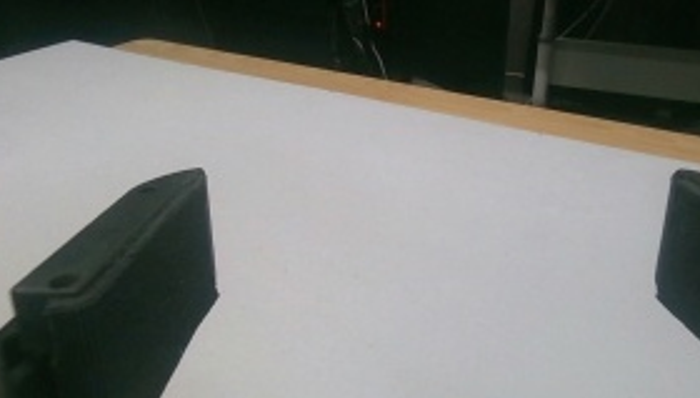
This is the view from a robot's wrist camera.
<question>How much distance separates the camera from the spot at pixel <371, 336>, in centimetres?</question>
<answer>25.3</answer>
<question>How much distance separates the camera from the spot at pixel <641, 264>, in centimetres?</question>
<answer>28.7</answer>
<question>How much distance separates the camera from the spot at pixel <3, 296>, in centimetres?</question>
<answer>28.5</answer>
<question>How much distance separates the camera from the spot at pixel <343, 83>, in centimetres?</question>
<answer>60.5</answer>
